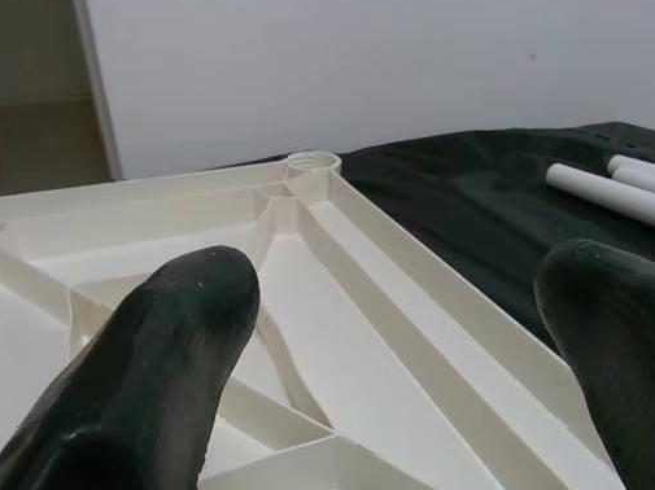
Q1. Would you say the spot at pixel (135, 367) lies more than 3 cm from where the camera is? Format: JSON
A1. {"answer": true}

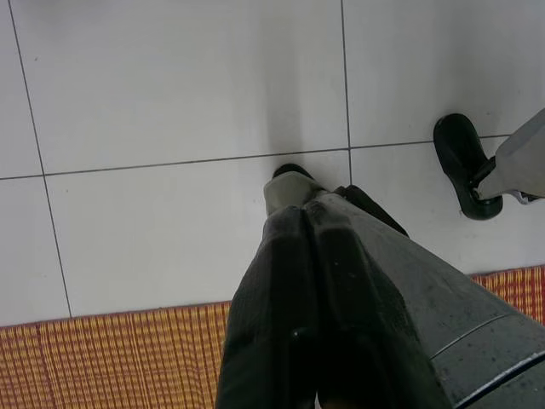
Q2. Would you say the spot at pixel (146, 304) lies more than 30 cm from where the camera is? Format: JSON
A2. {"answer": true}

